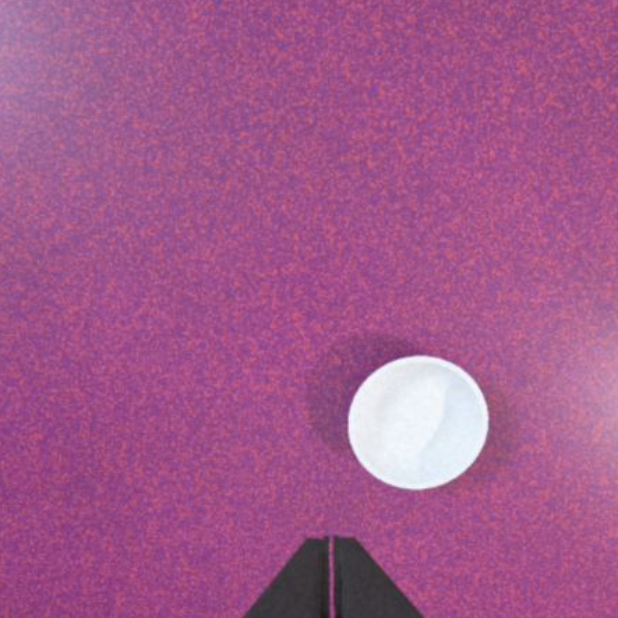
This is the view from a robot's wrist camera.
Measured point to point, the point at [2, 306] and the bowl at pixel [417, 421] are 24.4 centimeters apart.
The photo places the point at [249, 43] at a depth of 26.2 centimeters.
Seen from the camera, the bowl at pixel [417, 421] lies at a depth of 28.1 centimeters.
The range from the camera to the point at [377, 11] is 25.8 centimeters.
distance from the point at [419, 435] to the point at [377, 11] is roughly 22.6 centimeters
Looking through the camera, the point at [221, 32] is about 26.2 centimeters away.
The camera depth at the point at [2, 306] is 28.5 centimeters.
